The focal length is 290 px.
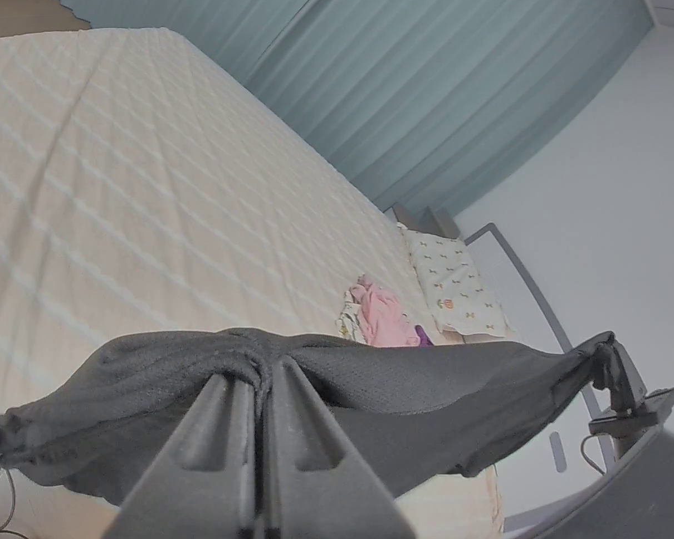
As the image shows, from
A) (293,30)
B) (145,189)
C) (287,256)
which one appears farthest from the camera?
(293,30)

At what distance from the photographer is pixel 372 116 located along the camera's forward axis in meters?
1.57

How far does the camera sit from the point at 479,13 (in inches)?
46.91

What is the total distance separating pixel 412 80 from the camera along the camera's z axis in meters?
1.44

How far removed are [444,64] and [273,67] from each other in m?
0.98

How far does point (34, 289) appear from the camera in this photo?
22.6 cm

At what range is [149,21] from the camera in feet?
3.44

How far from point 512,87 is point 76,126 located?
210.9cm

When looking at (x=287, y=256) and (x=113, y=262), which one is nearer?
(x=113, y=262)

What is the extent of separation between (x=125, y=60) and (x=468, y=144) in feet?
6.18

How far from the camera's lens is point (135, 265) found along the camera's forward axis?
0.36 m

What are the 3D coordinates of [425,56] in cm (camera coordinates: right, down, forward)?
(56.1, -112.8, 135.5)

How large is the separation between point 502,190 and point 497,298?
0.80 metres

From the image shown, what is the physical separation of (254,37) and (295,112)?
1.636 ft

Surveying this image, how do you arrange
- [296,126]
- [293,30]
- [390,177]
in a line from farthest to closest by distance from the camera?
[390,177] → [296,126] → [293,30]

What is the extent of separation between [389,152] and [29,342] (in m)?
1.85

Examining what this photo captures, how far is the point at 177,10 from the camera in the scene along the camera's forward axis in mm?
1040

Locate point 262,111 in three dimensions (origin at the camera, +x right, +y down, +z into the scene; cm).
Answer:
(-31.0, -70.0, 113.3)

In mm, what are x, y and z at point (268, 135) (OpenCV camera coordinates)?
(-252, -524, 1030)

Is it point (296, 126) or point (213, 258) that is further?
point (296, 126)

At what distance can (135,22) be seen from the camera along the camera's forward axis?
3.384 ft

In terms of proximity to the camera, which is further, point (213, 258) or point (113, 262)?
point (213, 258)

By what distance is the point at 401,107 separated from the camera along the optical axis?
1.55 metres
